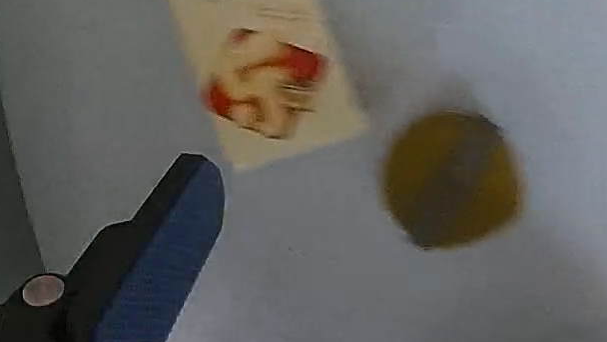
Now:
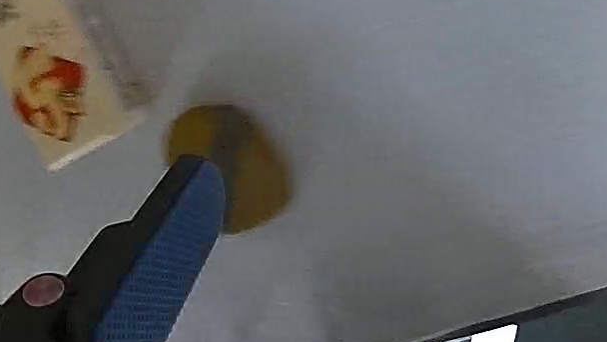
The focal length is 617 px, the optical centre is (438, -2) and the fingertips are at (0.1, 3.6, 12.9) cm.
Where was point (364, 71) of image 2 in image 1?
out of view
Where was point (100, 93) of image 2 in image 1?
[337, 90]
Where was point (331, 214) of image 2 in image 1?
[548, 235]
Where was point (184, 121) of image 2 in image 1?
[419, 130]
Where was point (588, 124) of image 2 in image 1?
out of view
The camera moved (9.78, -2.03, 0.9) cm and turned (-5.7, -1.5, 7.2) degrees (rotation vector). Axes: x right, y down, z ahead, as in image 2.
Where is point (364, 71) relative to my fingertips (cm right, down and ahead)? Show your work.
Same point in image 1: out of view, so can't triangulate
Depth ~ 20.5 cm
Right of the camera = (x - centre x) * depth / focal length = (364 - 438) * 20.5 / 617 = -2.5 cm
Down from the camera = (y - centre y) * depth / focal length = (71 - (-2)) * 20.5 / 617 = 2.4 cm
From the fingertips = (right, down, depth) - fingertips = (-2.5, 2.4, 20.5) - (0.1, 3.6, 12.9) = (-2.6, -1.2, 7.6) cm
Between the fingers? no
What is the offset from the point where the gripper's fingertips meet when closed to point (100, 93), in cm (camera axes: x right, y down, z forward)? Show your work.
Same point in image 1: (337, 90)
Lens distortion: too large to triangulate
Depth ~ 20.3 cm
Right of the camera ~ -12.6 cm
Down from the camera ~ 3.5 cm
From the fingertips = (right, down, depth) - fingertips = (-12.6, 3.5, 20.3) - (0.1, 3.6, 12.9) = (-12.7, -0.1, 7.4) cm
Between the fingers? no
